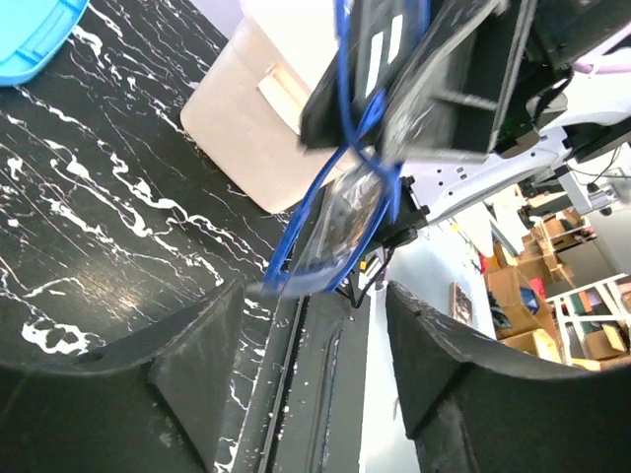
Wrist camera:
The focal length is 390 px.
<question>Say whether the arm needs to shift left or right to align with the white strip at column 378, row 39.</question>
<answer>Right.</answer>
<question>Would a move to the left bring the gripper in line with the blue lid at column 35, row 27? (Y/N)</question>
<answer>Y.</answer>
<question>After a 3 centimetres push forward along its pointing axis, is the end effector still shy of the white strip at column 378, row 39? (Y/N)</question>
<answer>Y.</answer>
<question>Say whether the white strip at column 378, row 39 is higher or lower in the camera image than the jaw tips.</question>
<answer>Higher.</answer>
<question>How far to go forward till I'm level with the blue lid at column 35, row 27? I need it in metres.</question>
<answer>0.330 metres.</answer>
